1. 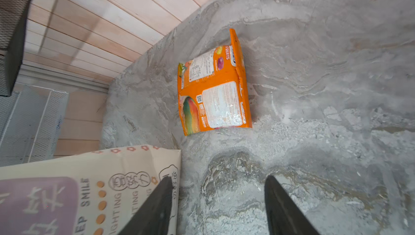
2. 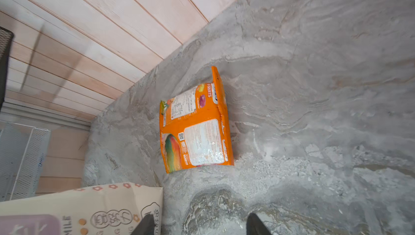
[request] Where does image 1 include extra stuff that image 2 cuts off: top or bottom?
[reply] bottom
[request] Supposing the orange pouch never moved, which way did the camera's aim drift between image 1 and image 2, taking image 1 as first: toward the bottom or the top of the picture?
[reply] the top
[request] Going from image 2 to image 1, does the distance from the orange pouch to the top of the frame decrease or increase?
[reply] decrease
